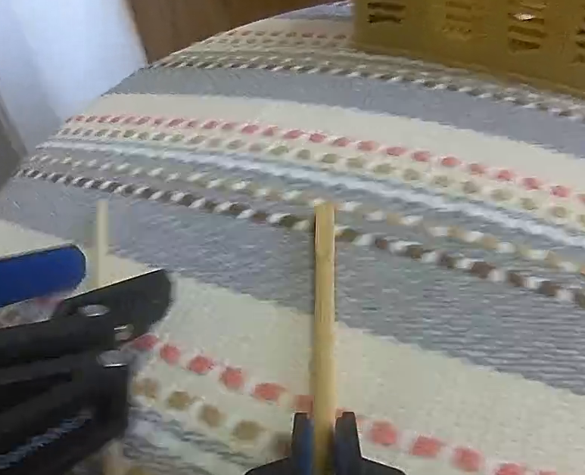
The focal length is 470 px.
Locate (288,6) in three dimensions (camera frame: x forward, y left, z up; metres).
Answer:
(0.521, 0.009, 0.285)

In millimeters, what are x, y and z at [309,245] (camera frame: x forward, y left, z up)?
(178, -6, -3)

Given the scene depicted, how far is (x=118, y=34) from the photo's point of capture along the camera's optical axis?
586 mm

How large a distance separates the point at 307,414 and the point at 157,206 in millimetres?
125

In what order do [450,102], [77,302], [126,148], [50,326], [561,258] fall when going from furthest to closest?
[126,148]
[450,102]
[561,258]
[77,302]
[50,326]

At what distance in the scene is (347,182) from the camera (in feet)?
0.654

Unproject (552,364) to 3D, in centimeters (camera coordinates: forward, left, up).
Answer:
(12.8, -8.3, -3.8)

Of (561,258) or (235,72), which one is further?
(235,72)

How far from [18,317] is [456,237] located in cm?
18.9

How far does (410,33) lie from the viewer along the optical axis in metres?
0.265

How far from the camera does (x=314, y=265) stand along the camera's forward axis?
0.556ft

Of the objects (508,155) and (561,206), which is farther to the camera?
(508,155)

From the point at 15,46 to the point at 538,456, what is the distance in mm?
576

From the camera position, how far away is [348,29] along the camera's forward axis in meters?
0.320

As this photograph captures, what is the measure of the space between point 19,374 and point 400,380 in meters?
0.106

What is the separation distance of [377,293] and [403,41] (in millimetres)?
189

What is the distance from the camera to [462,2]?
0.231 metres

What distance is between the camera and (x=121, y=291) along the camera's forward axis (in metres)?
0.143

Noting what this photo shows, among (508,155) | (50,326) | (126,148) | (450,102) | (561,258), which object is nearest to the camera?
(50,326)

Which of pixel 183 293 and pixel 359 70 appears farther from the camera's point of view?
pixel 359 70

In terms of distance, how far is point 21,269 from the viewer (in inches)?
6.25

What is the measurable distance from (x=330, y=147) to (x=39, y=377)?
166mm

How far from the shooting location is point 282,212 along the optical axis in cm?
19.3
